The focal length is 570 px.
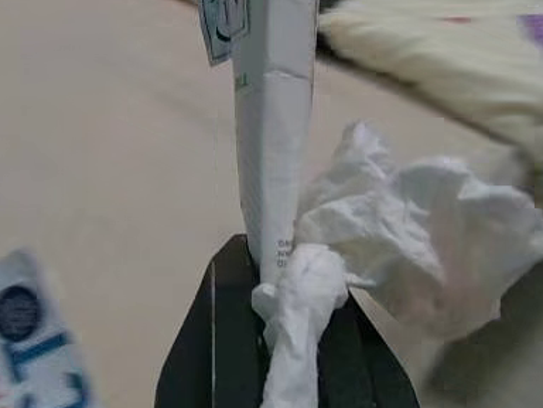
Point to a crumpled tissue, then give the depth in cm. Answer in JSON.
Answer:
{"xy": [402, 230], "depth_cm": 8.9}

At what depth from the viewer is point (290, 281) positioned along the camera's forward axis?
2.93 inches

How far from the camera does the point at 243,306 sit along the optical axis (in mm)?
76

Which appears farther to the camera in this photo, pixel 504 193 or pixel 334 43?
pixel 334 43

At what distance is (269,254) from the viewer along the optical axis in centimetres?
8.5

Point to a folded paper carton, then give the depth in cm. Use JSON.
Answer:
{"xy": [270, 16], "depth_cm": 8.6}

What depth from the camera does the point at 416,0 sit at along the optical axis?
89.1 centimetres

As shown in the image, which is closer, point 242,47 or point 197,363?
point 197,363

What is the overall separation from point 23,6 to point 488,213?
0.887 metres

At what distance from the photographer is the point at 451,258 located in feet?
0.294

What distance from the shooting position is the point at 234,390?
66mm

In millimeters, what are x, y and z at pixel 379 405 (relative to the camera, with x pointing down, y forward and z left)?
(23, 68, -12)

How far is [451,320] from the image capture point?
0.092 metres

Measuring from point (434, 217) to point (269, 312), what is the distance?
0.032 metres

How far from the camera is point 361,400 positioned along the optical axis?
0.068 metres

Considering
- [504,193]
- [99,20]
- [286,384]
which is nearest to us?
[286,384]

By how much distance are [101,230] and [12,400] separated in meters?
0.179

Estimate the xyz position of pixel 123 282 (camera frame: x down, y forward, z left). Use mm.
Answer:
(60, 433, 113)

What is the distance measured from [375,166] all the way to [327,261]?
26 mm
